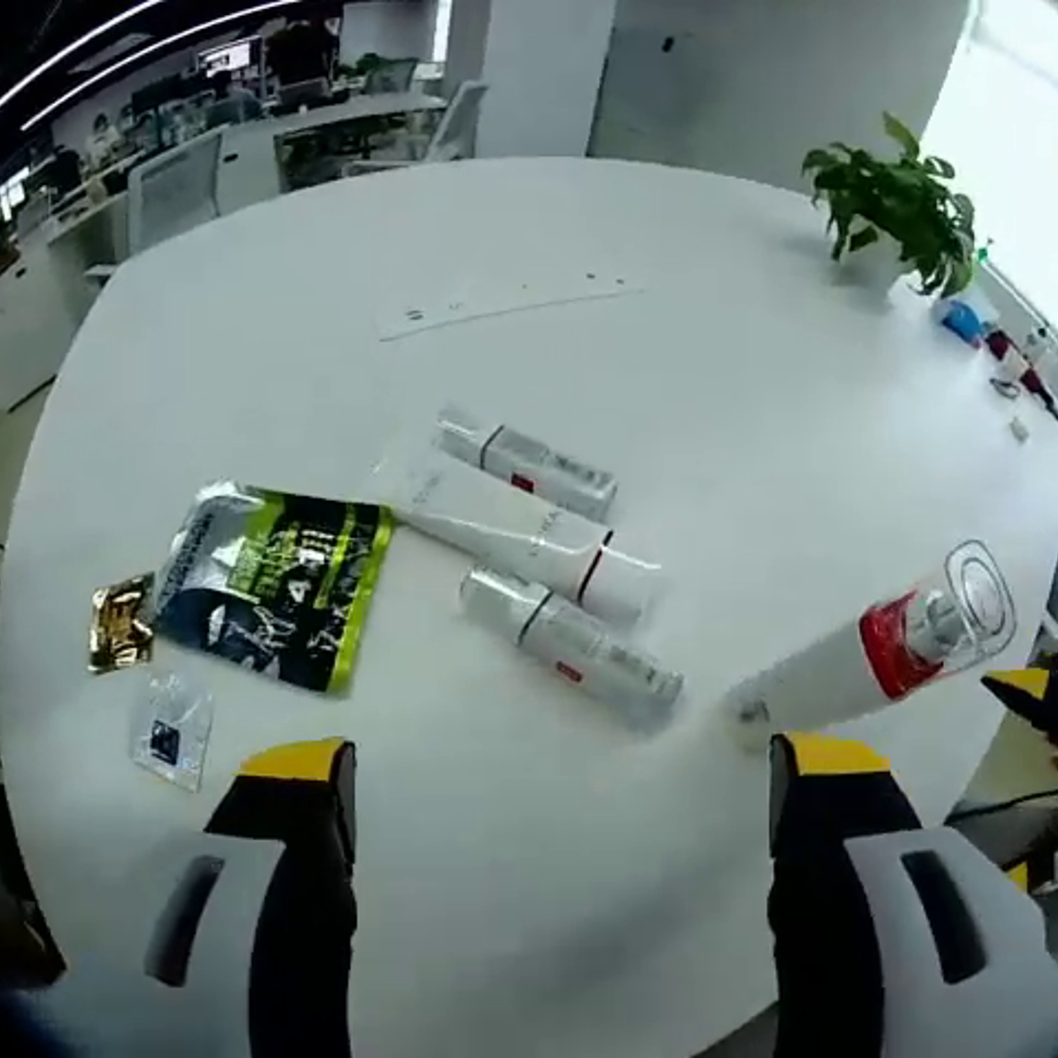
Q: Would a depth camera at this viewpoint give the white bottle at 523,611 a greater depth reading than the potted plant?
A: no
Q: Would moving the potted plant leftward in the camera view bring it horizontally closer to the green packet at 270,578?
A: yes
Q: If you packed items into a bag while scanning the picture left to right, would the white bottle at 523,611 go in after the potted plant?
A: no
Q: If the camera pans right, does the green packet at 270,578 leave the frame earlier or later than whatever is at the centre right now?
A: earlier
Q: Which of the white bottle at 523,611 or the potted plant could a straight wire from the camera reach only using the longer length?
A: the potted plant
